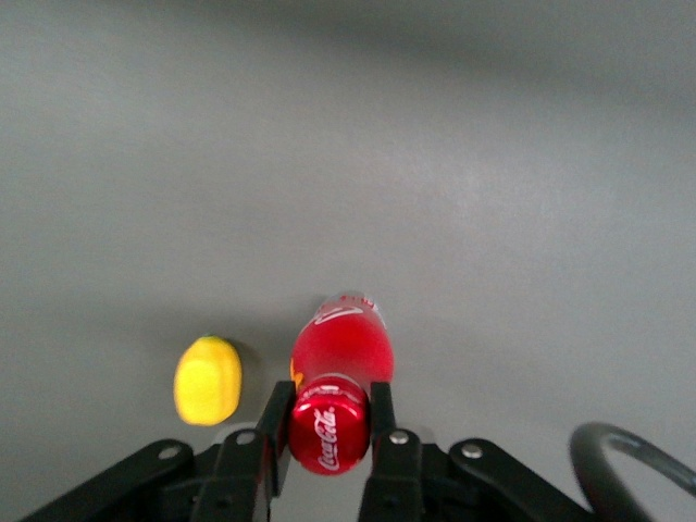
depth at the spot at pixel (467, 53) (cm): 36.7
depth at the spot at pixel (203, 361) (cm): 34.6
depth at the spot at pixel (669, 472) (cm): 38.5
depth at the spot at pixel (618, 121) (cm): 36.8
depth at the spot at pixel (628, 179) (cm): 37.1
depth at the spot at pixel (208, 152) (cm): 37.7
